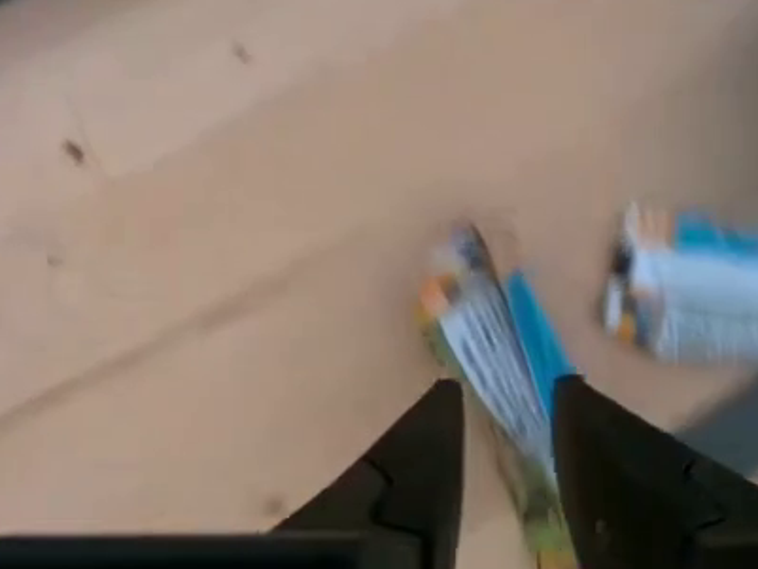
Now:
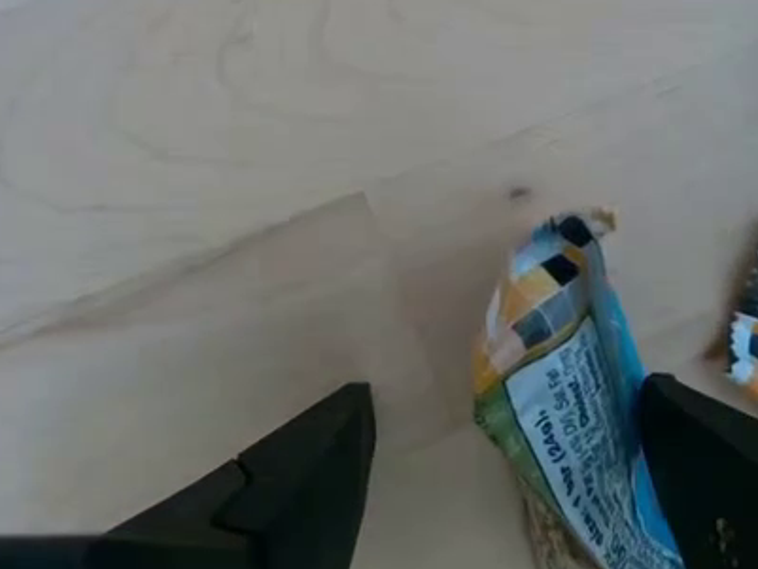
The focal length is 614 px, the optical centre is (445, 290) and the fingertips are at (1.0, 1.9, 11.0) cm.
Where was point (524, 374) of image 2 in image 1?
[451, 318]
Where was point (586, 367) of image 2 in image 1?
[492, 314]
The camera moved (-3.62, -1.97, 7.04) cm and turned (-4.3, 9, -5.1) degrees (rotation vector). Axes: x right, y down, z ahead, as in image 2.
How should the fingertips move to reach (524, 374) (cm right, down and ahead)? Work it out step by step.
Same point in image 1: (451, 318)
Lens distortion: small
Corrected for the turn = (451, 318) rotated by (4.3, -9, 5.1) degrees = (354, 268)
Shift in x = 354 − 524 = -170 px
Pixels from centre = 354 − 445 = -91 px
Depth = (focal length × move right − pixels from centre × move ahead) ÷ shift = (614 × (-3.62) − (-91) × 7.04) ÷ (-170) = (-2222.68 − (-640.64)) ÷ (-170) = -1582.04 ÷ (-170) = 9.3 cm
Right of the camera = (x − centre x) × depth ÷ focal length = (524 − 445) × 9.3 ÷ 614 = 1.2 cm
Down from the camera = (y − centre y) × depth ÷ focal length = (374 − 290) × 9.3 ÷ 614 = 1.3 cm
Offset = (right, down, depth) − fingertips = (1.2, 1.3, 9.3) − (1.0, 1.9, 11.0) = (0.2, -0.6, -1.7) cm
Between the fingers? maybe
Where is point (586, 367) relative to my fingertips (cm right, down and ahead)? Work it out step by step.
Same point in image 1: (492, 314)
Lens distortion: small
Corrected for the turn = (492, 314) rotated by (4.3, -9, 5.1) degrees = (395, 268)
Shift in x = 395 − 586 = -191 px
Pixels from centre = 395 − 445 = -50 px
Depth = (focal length × move right − pixels from centre × move ahead) ÷ shift = (614 × (-3.62) − (-50) × 7.04) ÷ (-191) = (-2222.68 − (-352)) ÷ (-191) = -1870.68 ÷ (-191) = 9.8 cm
Right of the camera = (x − centre x) × depth ÷ focal length = (586 − 445) × 9.8 ÷ 614 = 2.3 cm
Down from the camera = (y − centre y) × depth ÷ focal length = (367 − 290) × 9.8 ÷ 614 = 1.2 cm
Offset = (right, down, depth) − fingertips = (2.3, 1.2, 9.8) − (1.0, 1.9, 11.0) = (1.3, -0.7, -1.2) cm
Between the fingers? maybe
